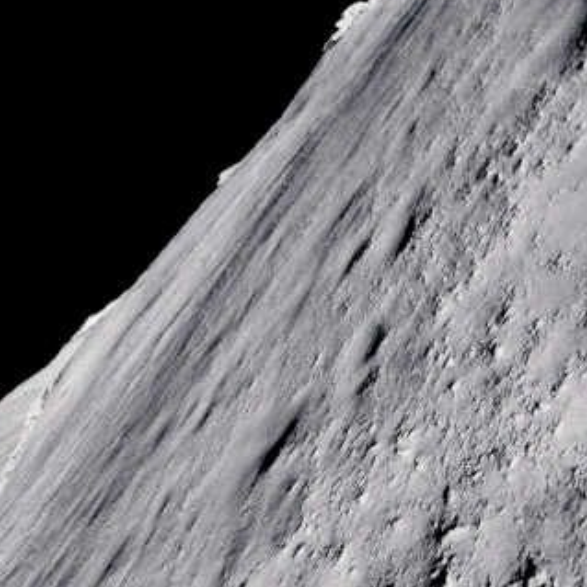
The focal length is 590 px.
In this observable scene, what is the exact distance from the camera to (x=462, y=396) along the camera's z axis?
3.37m

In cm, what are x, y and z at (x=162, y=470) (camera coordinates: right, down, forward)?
(-187, 257, 850)

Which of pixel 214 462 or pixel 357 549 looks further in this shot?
pixel 214 462

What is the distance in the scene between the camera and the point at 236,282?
13.0 meters

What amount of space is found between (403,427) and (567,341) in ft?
4.00

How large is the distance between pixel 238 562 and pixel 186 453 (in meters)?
3.48

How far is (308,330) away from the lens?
260 inches

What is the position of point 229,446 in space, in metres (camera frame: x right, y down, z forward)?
(-0.71, 1.73, 6.58)

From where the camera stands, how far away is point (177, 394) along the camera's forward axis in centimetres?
1096

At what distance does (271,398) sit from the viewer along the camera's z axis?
6297 millimetres

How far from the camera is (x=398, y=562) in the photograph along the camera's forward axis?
3.00 meters

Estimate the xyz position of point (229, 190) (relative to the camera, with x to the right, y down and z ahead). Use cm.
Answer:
(-415, -668, 3948)

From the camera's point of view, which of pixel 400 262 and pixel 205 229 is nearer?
pixel 400 262

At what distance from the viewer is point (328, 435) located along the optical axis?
4.56 metres

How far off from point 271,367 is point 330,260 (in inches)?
62.3

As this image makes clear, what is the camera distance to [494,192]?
458 cm

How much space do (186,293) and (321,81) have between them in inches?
1069

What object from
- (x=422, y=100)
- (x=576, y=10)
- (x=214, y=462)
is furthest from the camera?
(x=422, y=100)

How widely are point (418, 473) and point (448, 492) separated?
12.4 inches

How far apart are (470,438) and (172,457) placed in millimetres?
6248

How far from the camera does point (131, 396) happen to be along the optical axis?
1639cm

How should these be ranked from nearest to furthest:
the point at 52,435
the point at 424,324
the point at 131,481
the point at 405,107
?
1. the point at 424,324
2. the point at 405,107
3. the point at 131,481
4. the point at 52,435

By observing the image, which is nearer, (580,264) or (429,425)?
(580,264)
